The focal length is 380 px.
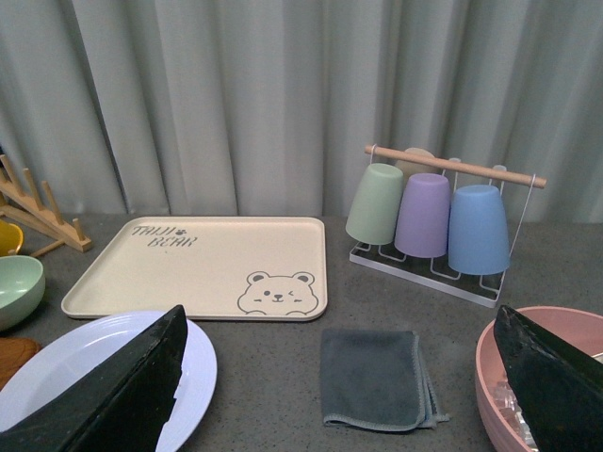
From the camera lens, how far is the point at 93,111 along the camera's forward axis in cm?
68.6

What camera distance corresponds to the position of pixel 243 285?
0.58 meters

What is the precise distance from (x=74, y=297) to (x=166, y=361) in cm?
57.2

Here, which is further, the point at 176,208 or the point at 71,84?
the point at 176,208

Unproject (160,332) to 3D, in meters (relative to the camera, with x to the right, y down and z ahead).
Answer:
(-0.032, 0.023, 0.086)

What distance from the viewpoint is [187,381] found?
1.329 feet

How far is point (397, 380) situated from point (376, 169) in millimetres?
297

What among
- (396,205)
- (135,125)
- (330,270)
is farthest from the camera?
(135,125)

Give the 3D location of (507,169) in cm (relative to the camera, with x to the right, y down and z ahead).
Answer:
(41.3, -12.4, 75.0)

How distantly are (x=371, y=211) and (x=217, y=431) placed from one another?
35.4cm

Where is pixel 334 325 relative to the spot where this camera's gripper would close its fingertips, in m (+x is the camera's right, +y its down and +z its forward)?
(0.035, 0.106, 0.408)

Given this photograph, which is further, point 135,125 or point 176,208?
point 176,208

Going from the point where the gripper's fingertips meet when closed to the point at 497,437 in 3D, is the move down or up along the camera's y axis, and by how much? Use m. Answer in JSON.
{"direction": "down", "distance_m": 0.154}

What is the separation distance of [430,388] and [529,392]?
36.8cm

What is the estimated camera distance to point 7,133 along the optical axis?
27.79 inches

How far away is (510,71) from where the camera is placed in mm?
625

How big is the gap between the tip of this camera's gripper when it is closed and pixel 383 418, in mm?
339

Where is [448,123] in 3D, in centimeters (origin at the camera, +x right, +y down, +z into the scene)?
(28.0, -20.5, 71.7)

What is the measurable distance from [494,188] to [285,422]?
0.38m

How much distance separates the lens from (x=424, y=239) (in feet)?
1.75

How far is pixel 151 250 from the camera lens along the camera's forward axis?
673 mm

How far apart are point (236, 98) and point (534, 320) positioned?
558 mm

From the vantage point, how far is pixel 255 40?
59.8 cm

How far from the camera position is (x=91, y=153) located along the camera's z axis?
71.8 centimetres

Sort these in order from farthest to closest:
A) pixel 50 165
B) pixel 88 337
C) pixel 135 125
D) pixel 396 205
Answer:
pixel 50 165 > pixel 135 125 > pixel 396 205 > pixel 88 337

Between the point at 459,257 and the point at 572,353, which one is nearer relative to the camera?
the point at 572,353

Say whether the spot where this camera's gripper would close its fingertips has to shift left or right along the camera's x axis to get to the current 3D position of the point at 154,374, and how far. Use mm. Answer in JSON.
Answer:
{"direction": "left", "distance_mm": 40}
